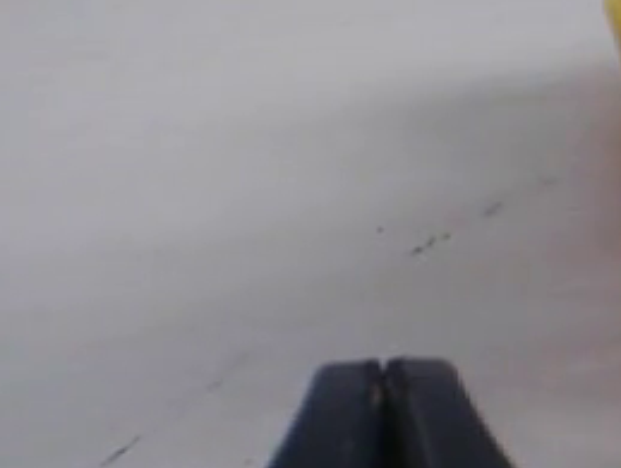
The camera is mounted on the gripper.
* **camera depth of the surface at 547,241:** 14.3 in
* **distance from camera to the surface at 29,145:** 18.0 in
* **the surface at 466,356 or the surface at 212,8 farther away:** The surface at 212,8
* **estimated depth of the surface at 509,97:** 16.8 in
* **distance from camera to the surface at 109,445:** 13.3 in
